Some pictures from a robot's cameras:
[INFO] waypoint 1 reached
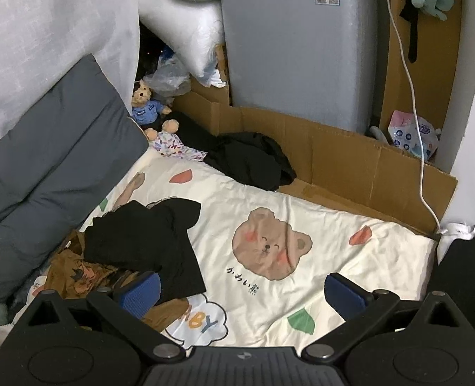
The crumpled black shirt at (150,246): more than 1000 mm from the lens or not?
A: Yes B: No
B

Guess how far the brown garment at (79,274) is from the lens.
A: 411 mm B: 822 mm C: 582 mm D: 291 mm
C

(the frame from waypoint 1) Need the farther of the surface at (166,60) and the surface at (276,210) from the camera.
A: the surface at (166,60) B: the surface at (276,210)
A

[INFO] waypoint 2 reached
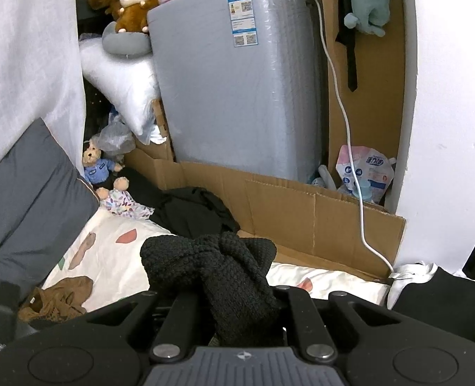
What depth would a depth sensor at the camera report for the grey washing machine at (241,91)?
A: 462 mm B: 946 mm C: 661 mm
C

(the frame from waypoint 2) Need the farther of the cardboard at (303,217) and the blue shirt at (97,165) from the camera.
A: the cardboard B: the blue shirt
B

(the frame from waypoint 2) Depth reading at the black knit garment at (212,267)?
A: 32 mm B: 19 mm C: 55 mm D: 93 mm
D

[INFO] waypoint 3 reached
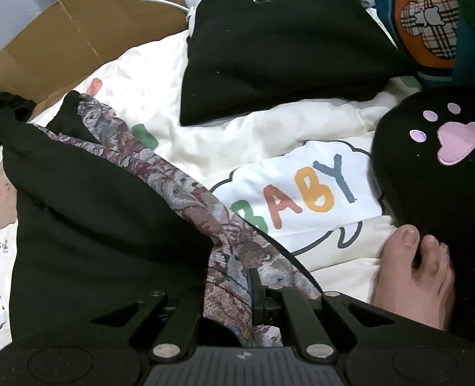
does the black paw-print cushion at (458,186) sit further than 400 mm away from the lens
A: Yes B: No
B

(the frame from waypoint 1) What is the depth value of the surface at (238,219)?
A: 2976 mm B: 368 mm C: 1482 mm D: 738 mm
D

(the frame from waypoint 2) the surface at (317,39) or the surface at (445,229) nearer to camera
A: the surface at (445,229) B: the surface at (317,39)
A

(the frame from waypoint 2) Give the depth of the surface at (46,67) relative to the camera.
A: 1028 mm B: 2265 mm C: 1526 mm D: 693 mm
D

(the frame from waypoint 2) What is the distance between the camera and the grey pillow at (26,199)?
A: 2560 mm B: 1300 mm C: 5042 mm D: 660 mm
D

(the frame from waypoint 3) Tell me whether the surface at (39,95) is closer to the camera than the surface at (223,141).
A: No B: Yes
A

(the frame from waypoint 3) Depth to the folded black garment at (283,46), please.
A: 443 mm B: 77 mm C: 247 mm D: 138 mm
C

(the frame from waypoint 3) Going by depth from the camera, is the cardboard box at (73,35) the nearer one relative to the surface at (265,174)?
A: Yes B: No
B

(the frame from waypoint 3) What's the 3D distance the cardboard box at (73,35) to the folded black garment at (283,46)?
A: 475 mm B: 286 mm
A

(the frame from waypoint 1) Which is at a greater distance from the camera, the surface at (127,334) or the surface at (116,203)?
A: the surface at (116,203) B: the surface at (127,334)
A

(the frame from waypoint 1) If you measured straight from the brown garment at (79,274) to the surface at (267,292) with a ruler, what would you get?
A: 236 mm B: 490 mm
B

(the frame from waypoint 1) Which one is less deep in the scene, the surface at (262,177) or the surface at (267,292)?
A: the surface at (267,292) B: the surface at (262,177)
A

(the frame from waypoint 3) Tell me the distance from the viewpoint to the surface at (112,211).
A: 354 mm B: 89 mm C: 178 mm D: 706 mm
C

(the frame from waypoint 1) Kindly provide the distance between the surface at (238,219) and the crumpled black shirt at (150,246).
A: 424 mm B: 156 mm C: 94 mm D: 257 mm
D

